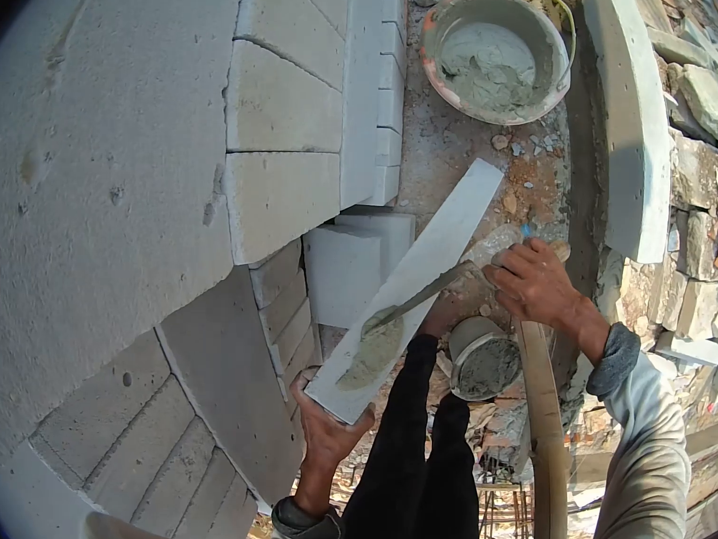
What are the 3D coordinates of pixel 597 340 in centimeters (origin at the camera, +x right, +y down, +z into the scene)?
(28.5, 8.3, 25.4)

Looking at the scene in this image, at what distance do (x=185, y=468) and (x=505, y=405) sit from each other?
3.457ft

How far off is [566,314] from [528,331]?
0.280m

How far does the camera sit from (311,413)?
0.333 metres

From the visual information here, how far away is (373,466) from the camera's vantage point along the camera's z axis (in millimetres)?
526

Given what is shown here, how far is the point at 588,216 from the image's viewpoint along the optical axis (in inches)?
20.61

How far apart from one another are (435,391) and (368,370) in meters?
0.760

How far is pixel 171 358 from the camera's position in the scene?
0.874 feet

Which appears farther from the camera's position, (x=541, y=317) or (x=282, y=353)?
(x=282, y=353)

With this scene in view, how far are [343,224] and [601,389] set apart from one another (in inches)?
25.25

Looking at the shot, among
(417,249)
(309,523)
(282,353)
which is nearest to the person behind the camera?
(309,523)

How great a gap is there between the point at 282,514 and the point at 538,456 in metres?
0.415

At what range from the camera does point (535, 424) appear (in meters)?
0.396

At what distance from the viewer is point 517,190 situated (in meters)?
0.681

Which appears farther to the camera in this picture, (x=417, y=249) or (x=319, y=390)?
(x=417, y=249)

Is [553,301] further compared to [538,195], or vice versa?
[538,195]

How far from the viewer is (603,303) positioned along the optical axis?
491mm

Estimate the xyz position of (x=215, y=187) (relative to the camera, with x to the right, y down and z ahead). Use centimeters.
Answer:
(-8.3, -4.8, 14.8)

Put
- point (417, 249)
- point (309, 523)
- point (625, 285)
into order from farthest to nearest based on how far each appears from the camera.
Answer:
point (625, 285) → point (417, 249) → point (309, 523)

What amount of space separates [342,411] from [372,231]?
444 millimetres

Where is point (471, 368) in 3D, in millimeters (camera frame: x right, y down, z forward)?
(326, 289, 771)

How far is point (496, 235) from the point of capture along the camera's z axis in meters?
0.732

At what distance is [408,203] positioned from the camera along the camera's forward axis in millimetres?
754
